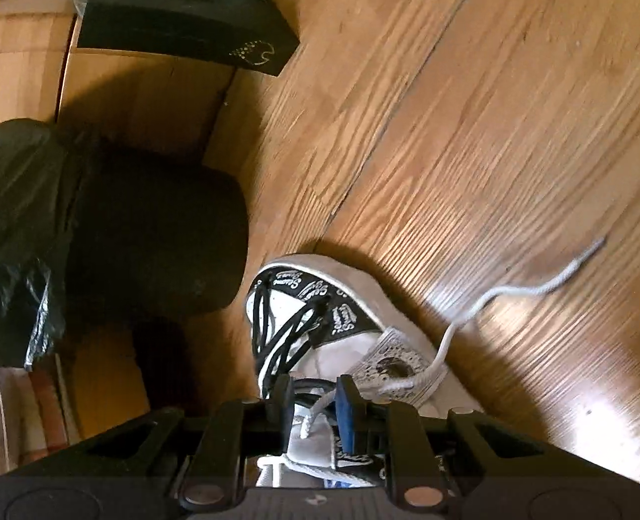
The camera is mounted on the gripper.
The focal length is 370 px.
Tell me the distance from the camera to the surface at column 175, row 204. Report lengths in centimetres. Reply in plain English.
Close to 35.6 centimeters.
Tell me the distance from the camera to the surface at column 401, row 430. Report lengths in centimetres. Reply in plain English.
Close to 7.7 centimeters.
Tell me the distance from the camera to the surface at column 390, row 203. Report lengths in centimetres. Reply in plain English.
Close to 25.1 centimeters.
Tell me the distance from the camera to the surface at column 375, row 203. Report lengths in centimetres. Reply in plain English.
Close to 26.1 centimeters.
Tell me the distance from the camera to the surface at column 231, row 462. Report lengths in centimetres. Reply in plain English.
Close to 6.2 centimeters.
